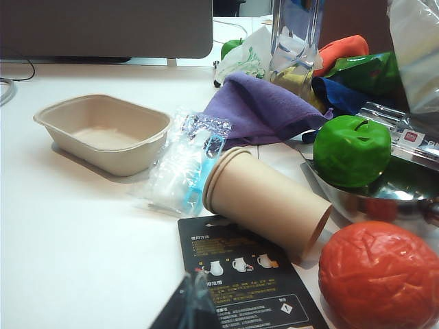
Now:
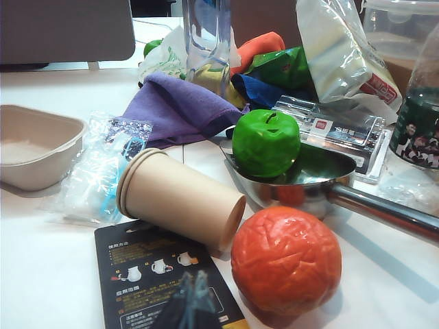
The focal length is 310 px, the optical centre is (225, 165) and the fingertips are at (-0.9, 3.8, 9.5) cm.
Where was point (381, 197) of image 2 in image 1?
out of view
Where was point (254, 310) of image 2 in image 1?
[336, 322]
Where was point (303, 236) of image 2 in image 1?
[409, 257]
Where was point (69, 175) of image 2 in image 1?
[157, 165]
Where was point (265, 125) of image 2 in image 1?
[354, 132]
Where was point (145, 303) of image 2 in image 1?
[229, 300]
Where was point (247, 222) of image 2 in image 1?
[341, 233]
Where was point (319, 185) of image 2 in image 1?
[415, 203]
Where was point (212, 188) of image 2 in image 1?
[300, 193]
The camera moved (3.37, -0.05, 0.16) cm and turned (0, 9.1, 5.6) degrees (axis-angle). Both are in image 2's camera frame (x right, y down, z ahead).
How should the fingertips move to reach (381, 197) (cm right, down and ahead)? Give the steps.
Same point in image 1: out of view, so can't triangulate
Depth ≈ 24.5 cm
Right of the camera = (x - centre x) · depth / focal length = (381 - 225) · 24.5 / 310 = 12.3 cm
Down from the camera = (y - centre y) · depth / focal length = (197 - 165) · 24.5 / 310 = 2.5 cm
From the fingertips = (right, down, depth) - fingertips = (12.3, 2.5, 24.5) - (-0.9, 3.8, 9.5) = (13.2, -1.3, 15.0) cm
Between the fingers? no
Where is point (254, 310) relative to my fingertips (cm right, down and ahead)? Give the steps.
Same point in image 1: (336, 322)
Lens distortion: small
With the camera's turn undone = (336, 322) rotated by (0, -9.1, -5.6) degrees = (297, 306)
Shift in x = 297 - 254 = 43 px
Pixels from centre = 297 - 225 = 72 px
Depth = (focal length · move right - pixels from centre · move ahead) / shift = (310 · 3.37 - 72 · 0.16) / 43 = (1044.7 - 11.52) / 43 = 1033.18 / 43 = 24.0 cm
Right of the camera = (x - centre x) · depth / focal length = (254 - 225) · 24.0 / 310 = 2.2 cm
Down from the camera = (y - centre y) · depth / focal length = (310 - 165) · 24.0 / 310 = 11.2 cm
From the fingertips = (right, down, depth) - fingertips = (2.2, 11.2, 24.0) - (-0.9, 3.8, 9.5) = (3.1, 7.4, 14.5) cm
Between the fingers? no
